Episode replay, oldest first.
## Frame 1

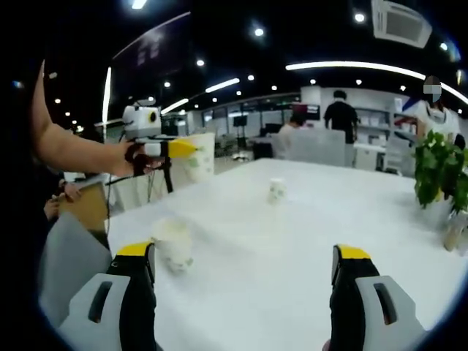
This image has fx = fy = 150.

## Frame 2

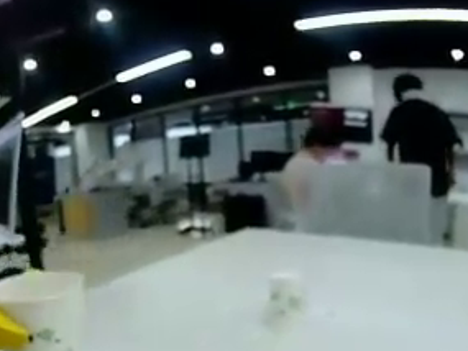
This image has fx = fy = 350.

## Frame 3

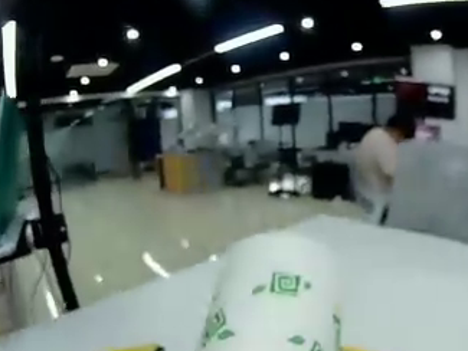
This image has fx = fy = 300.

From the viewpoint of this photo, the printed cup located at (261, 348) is 0.07 metres away.
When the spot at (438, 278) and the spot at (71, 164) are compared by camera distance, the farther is the spot at (71, 164).
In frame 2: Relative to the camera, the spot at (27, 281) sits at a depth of 0.21 metres.
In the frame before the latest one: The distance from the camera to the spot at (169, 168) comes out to 5.97 metres.
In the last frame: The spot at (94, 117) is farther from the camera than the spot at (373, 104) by 0.80 metres.
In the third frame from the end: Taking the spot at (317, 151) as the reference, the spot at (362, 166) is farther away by 0.99 metres.
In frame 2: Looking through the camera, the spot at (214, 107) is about 6.10 metres away.
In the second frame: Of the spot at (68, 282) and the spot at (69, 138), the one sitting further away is the spot at (69, 138).
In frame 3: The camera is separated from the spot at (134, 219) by 4.19 metres.
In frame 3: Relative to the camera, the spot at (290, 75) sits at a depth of 5.52 metres.
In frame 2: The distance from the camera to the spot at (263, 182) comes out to 4.80 metres.
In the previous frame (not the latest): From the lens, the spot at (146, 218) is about 5.82 metres away.
